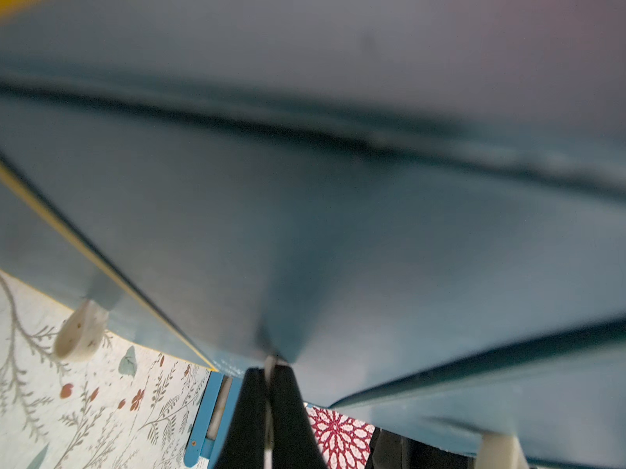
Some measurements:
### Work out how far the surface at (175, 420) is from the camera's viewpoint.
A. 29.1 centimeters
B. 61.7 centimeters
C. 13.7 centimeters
A. 29.1 centimeters

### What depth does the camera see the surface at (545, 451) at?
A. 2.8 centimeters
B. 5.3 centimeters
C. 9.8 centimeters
C. 9.8 centimeters

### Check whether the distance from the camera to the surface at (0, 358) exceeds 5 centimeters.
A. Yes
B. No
A. Yes

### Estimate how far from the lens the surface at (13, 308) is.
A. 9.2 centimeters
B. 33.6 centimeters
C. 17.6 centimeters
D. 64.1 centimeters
A. 9.2 centimeters

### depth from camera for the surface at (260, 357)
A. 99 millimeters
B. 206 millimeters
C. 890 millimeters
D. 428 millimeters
A. 99 millimeters

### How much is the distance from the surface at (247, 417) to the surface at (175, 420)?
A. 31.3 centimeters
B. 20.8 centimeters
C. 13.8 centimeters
A. 31.3 centimeters

